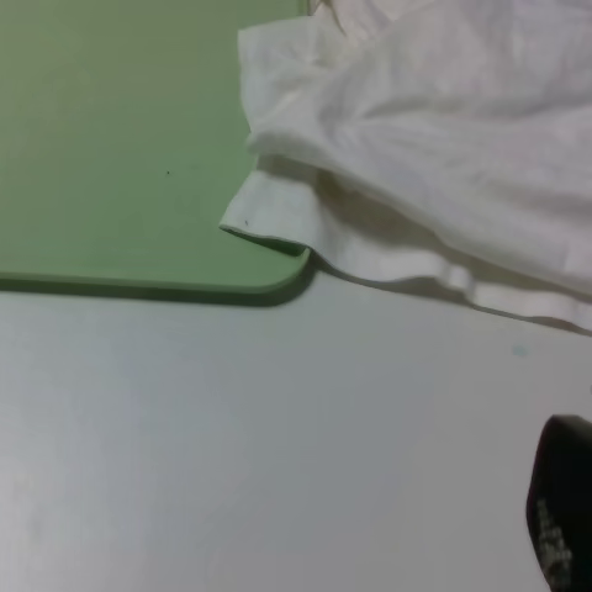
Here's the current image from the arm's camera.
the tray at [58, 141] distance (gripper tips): 0.36 metres
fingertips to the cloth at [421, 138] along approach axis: 0.31 metres
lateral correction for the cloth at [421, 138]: right
